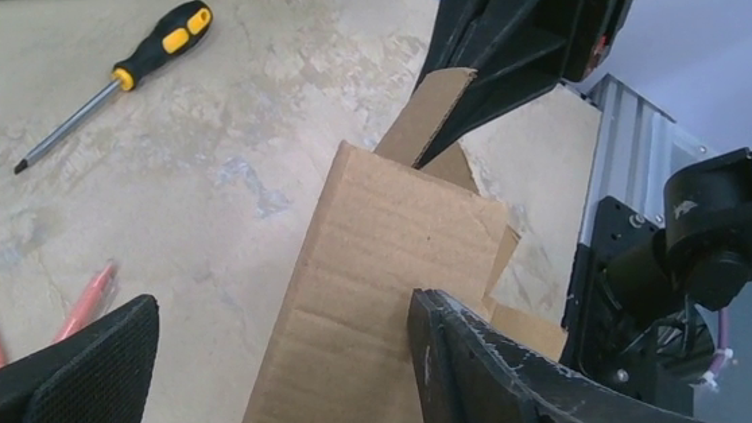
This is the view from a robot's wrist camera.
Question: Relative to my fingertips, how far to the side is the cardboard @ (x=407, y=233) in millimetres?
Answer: 30 mm to the right.

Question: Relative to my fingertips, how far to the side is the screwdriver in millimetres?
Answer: 95 mm to the left.

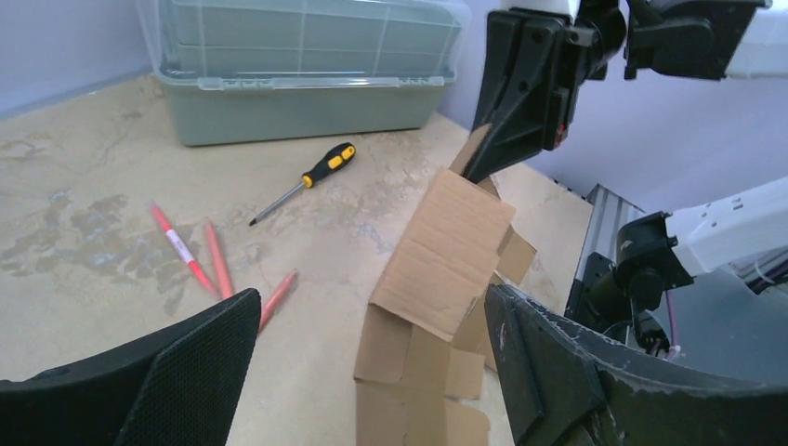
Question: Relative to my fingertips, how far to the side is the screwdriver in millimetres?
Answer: 75 mm to the left.

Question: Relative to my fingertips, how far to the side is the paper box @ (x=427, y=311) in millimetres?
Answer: 23 mm to the right.

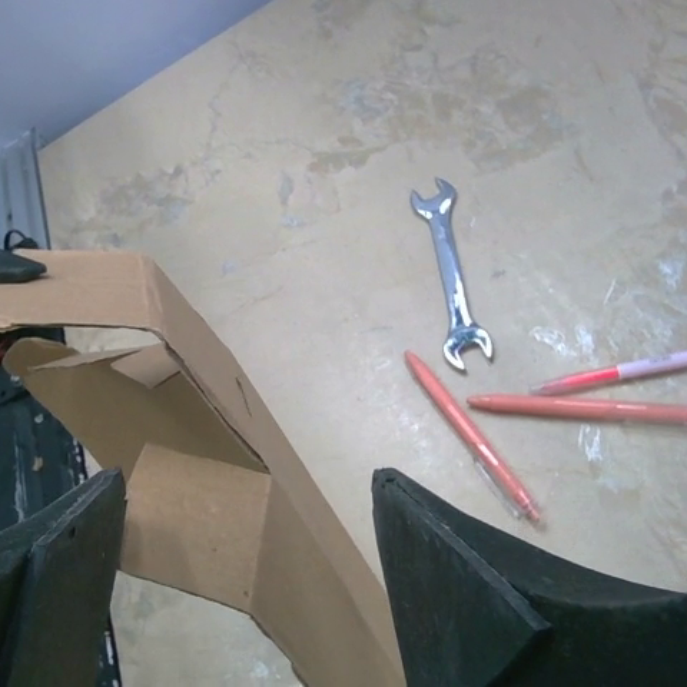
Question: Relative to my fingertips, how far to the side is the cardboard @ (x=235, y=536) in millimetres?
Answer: 4 mm to the left.

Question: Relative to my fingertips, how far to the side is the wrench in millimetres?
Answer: 146 mm to the right.

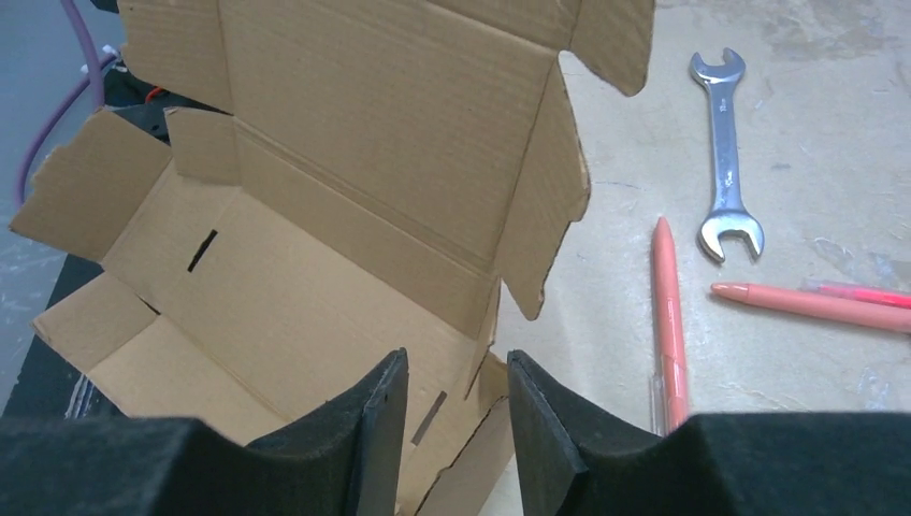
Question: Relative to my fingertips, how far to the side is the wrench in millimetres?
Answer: 154 mm to the right.

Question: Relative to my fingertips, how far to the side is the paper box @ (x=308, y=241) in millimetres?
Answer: 89 mm to the left.

